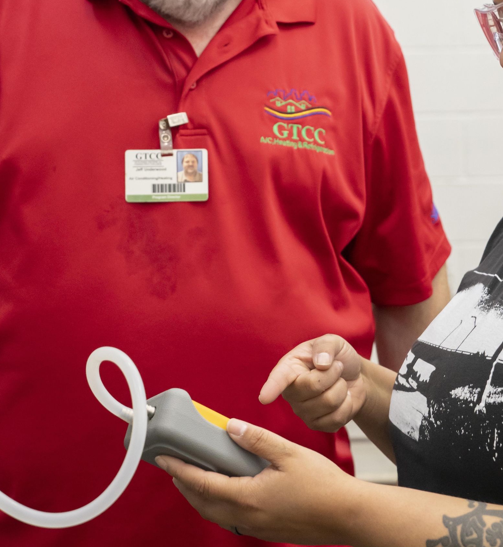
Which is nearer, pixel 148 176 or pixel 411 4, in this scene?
pixel 148 176

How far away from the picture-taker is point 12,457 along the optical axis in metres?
1.32

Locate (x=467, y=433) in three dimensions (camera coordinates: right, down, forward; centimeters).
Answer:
(21, 16, 96)

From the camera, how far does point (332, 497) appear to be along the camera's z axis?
0.92m

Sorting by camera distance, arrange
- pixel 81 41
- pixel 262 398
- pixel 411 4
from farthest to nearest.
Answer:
pixel 411 4 > pixel 81 41 > pixel 262 398

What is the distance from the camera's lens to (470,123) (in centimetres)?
310

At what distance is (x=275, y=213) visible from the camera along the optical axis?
1.33 meters

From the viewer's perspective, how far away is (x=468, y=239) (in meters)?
3.18

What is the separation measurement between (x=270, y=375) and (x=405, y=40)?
2095mm

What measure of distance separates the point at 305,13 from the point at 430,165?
1.79 meters

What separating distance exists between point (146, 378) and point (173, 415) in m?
0.34

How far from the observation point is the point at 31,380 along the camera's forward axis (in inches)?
51.4

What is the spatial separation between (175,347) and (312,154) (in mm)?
333

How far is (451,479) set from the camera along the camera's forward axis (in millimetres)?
990

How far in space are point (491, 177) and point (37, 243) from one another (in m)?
2.16

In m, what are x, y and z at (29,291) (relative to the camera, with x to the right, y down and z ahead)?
(-0.30, 0.02, 1.29)

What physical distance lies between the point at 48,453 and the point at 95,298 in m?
0.22

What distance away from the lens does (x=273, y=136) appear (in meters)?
1.33

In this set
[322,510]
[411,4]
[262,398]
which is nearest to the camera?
[322,510]

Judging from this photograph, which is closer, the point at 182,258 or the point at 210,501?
the point at 210,501

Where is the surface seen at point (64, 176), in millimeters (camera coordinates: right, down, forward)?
(-256, -132, 1292)

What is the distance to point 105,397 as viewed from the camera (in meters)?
0.99
